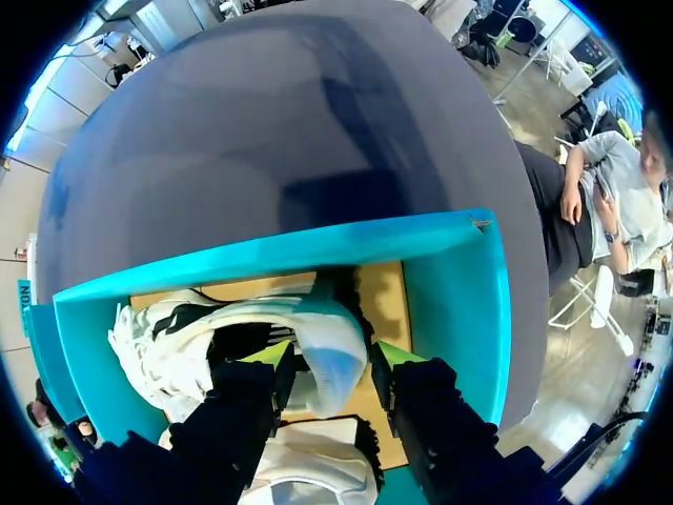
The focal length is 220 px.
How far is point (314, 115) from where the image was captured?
226 mm

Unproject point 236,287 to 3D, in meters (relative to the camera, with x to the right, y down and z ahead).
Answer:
(-0.100, 0.031, 0.209)

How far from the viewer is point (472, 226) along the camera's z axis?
75 millimetres

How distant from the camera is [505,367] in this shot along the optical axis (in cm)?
7.0

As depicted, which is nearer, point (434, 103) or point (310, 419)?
point (310, 419)

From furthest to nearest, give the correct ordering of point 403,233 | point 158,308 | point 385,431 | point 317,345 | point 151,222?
point 151,222, point 385,431, point 158,308, point 317,345, point 403,233

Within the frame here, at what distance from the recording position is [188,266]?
7.6 centimetres

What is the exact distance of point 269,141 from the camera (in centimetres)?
22.4

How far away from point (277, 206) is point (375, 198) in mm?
101

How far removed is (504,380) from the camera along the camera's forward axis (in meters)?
0.069

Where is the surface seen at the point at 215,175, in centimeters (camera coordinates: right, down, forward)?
(-14.2, -9.8, 22.3)

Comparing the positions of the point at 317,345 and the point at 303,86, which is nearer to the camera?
the point at 317,345

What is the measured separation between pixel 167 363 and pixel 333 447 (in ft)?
0.546

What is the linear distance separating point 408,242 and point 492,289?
43 millimetres

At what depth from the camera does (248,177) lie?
0.728 ft

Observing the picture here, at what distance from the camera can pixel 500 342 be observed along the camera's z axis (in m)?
0.072

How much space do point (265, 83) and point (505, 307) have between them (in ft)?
1.159
